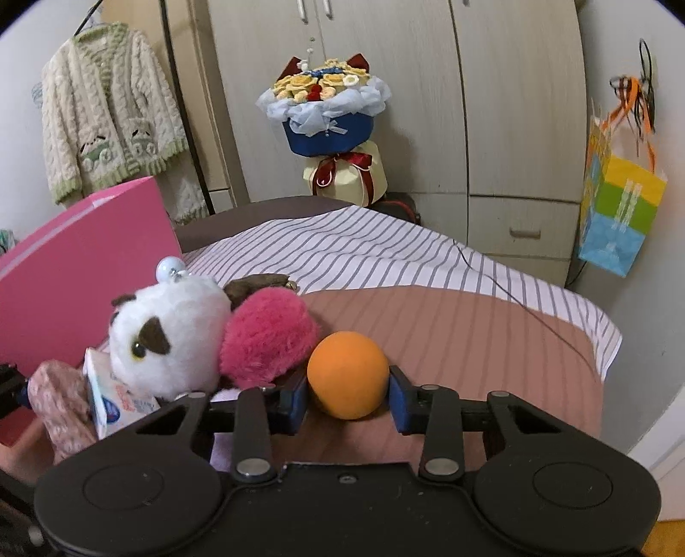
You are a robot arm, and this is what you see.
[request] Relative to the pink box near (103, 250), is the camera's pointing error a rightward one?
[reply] yes
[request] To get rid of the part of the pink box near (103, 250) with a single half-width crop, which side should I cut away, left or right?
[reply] left
